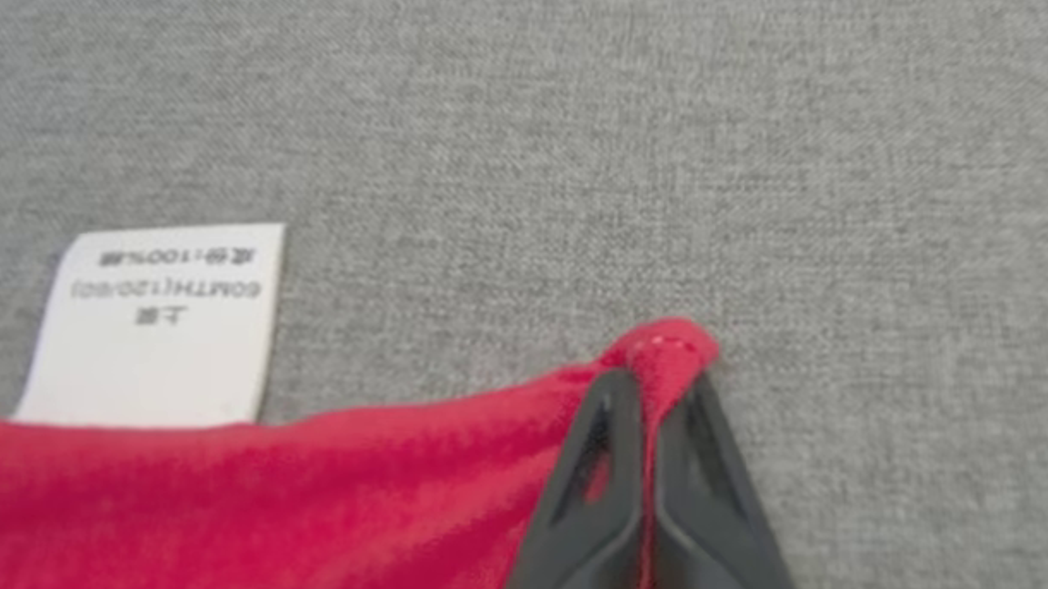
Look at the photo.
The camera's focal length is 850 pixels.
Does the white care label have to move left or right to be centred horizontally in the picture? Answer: Right.
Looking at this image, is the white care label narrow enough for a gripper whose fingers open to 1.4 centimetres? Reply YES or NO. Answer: NO.
